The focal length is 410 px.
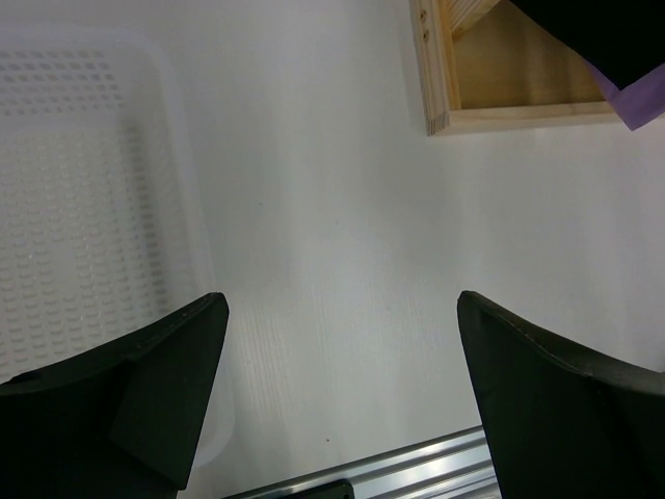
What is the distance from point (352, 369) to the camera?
459 mm

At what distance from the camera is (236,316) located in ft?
1.40

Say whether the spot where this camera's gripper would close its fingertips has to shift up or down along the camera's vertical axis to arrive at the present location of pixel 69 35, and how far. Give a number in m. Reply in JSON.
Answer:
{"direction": "up", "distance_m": 0.179}

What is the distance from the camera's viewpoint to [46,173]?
38.0 cm

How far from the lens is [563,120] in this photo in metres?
0.50

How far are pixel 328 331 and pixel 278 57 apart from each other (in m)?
0.30

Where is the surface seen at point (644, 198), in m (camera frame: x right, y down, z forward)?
(0.444, -0.075, 0.580)

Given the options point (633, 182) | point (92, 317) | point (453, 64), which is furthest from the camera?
point (633, 182)

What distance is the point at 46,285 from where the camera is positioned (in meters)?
0.38

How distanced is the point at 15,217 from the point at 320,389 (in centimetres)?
34.3

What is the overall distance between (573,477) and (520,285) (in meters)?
0.48

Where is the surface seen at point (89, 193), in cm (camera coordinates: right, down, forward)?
(-23.9, -5.4, 38.8)

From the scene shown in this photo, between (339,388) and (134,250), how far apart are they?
0.855ft

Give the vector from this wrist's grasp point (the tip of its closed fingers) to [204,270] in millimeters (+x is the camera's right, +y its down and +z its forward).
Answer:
(-106, -3, 170)

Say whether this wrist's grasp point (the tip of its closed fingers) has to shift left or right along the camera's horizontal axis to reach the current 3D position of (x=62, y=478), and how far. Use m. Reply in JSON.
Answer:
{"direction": "left", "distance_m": 0.048}

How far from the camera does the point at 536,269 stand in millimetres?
528

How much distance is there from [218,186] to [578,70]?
499mm

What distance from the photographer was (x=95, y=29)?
30.2cm

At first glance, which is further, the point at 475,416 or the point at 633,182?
the point at 633,182

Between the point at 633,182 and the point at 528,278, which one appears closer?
the point at 528,278

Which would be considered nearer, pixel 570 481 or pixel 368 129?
pixel 570 481

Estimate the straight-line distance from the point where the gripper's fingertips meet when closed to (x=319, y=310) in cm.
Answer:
30.4

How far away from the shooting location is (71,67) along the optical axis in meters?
0.33

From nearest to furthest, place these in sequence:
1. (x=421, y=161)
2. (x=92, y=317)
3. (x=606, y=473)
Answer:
(x=606, y=473) → (x=92, y=317) → (x=421, y=161)

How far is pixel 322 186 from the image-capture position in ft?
1.48

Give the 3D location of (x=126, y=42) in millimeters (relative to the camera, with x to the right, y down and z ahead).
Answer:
(-163, -160, 308)

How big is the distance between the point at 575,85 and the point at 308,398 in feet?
1.74
